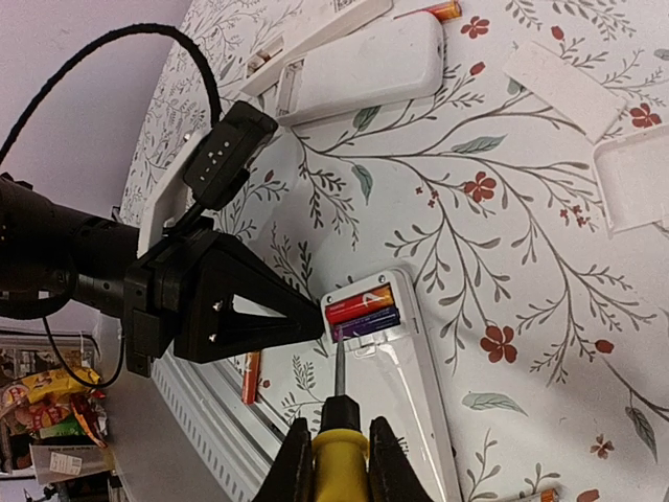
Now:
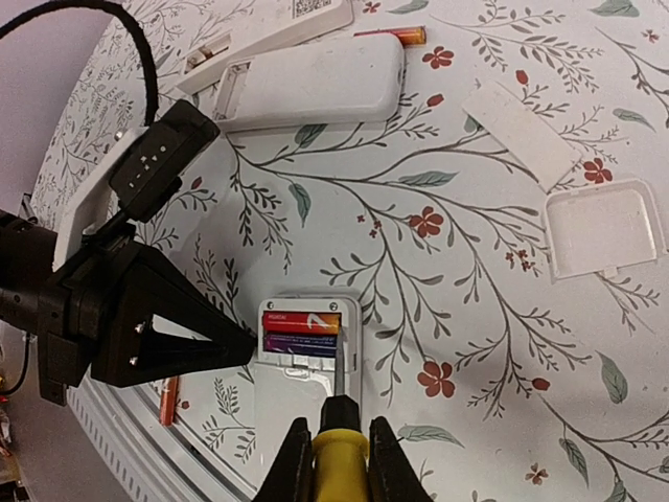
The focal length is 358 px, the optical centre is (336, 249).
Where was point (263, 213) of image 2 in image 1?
[331, 196]
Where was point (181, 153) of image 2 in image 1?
[243, 146]
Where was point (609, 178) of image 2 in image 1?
[658, 122]
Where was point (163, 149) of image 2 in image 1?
[227, 144]
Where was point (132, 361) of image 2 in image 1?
[211, 338]
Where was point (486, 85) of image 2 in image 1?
[524, 46]
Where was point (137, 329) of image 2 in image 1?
[215, 308]
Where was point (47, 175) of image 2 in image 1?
[133, 187]
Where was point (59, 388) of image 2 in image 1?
[143, 360]
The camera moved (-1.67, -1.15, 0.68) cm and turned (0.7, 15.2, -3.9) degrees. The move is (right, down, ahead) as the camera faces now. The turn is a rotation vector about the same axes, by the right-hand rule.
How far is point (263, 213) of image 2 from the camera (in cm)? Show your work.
In image 1: (331, 196)
Lens distortion: small
Without the rotation = (331, 196) rotated by (-0.7, -15.2, 3.9) degrees = (237, 195)
Disparity in x = 237 - 263 = -26 px
Pixels from centre = 237 - 336 = -99 px
Depth = (focal length · move right - pixels from centre · move ahead) / disparity = (358 · (-1.67) - (-99) · 0.68) / (-26) = (-597.86 - (-67.32)) / (-26) = -530.54 / (-26) = 20.4 cm
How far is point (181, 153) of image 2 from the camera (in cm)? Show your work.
In image 1: (243, 146)
Lens distortion: too large to triangulate
Depth ≈ 13.1 cm
